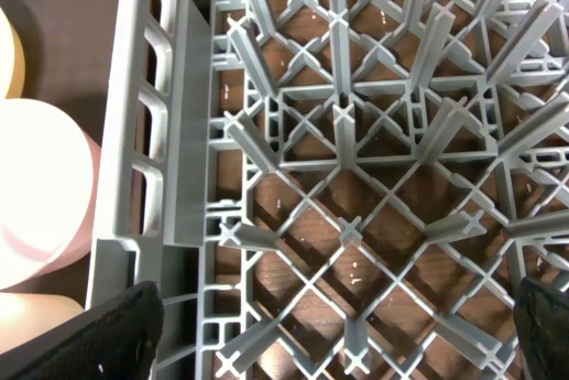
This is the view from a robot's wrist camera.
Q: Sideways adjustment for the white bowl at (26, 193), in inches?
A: 8.8 to the left
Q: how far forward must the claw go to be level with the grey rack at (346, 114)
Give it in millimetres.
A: 91
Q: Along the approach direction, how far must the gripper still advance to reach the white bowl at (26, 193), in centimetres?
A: 15.8
